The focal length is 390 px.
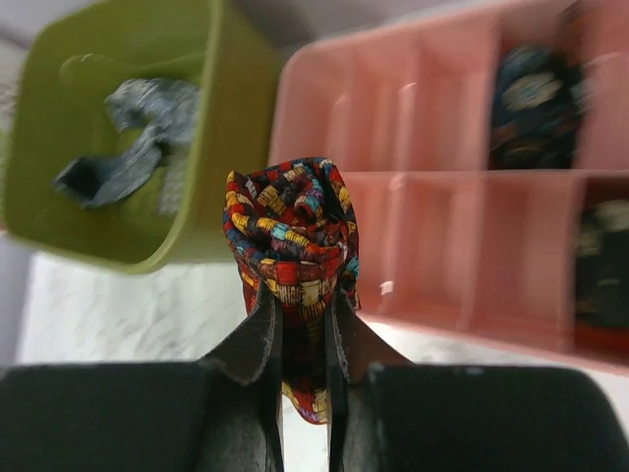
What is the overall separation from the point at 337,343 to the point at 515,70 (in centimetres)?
25.9

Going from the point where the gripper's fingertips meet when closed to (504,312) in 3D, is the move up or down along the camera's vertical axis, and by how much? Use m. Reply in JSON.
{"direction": "down", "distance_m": 0.038}

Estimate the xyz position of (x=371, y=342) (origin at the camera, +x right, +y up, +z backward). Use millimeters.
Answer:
(13, -24, -87)

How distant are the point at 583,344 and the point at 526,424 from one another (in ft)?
0.830

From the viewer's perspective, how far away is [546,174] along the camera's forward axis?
25.0 cm

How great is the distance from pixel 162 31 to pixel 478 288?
0.438 metres

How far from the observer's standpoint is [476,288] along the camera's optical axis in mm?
288

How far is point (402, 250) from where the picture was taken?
0.320 m

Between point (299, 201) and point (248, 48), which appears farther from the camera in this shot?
point (248, 48)

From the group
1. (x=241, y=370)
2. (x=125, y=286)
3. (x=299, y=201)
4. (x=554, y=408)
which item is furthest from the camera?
(x=125, y=286)

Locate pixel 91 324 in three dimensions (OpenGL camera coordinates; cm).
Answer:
(-37.6, -14.8, -64.8)

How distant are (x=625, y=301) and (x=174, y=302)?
49.7cm

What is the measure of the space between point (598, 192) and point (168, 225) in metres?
0.486

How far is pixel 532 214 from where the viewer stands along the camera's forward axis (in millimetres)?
297

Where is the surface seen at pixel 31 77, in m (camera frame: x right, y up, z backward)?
(-0.368, 0.209, -0.498)

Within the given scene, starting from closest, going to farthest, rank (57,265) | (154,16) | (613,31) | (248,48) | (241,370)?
1. (241,370)
2. (613,31)
3. (248,48)
4. (154,16)
5. (57,265)

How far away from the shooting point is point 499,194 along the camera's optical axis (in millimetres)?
285

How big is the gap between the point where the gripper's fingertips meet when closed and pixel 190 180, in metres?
0.180

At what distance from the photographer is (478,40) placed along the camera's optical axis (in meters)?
0.303

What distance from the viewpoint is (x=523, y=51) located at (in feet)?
0.861

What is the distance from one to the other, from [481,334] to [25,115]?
23.46 inches

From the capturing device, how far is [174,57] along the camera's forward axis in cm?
49.8

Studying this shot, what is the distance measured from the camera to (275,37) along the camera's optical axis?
1.498ft

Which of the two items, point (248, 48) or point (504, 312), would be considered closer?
point (504, 312)

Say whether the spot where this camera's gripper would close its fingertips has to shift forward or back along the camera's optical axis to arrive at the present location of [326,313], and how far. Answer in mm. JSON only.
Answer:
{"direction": "back", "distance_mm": 40}

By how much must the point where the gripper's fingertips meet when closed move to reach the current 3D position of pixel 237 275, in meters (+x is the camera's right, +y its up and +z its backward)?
(-0.093, -0.028, -0.333)

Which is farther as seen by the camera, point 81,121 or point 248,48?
point 81,121
